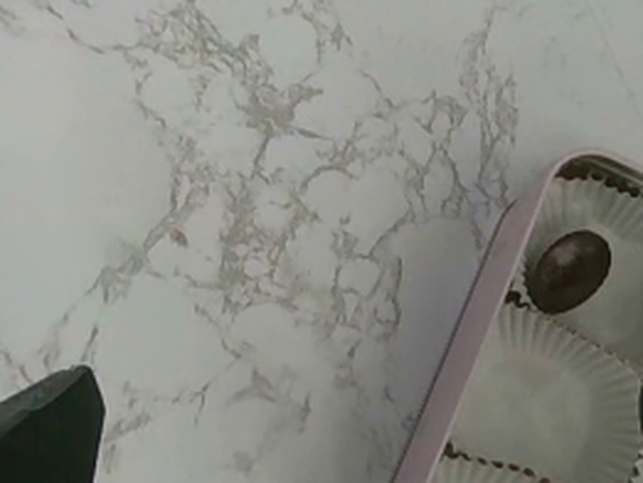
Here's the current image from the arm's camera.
<question>The surface at (518, 321) is how far from the surface at (612, 321)?</question>
<answer>0.048 metres.</answer>
<question>Find the distance between the surface at (33, 284) and the camera.</question>
<answer>0.366 metres.</answer>
<question>What's the distance from my viewpoint to the surface at (375, 126)?</question>
<answer>0.396 metres.</answer>
<question>please estimate depth for the surface at (518, 321)</question>
<answer>0.346 metres.</answer>
<question>How far back from the lens is the surface at (119, 262)?</question>
<answer>0.371 metres.</answer>
